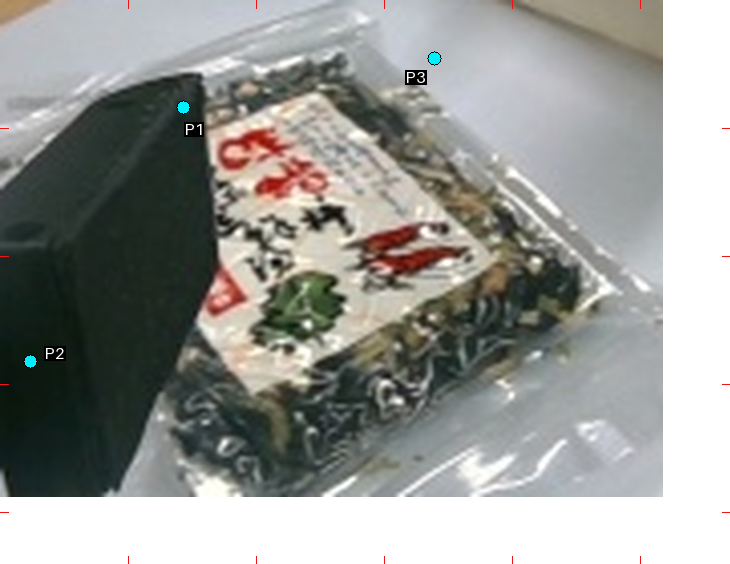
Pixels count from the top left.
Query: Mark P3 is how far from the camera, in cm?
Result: about 41.3 cm
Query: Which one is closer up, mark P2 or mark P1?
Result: mark P2
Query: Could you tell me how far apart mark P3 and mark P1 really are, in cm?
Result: about 33.0 cm
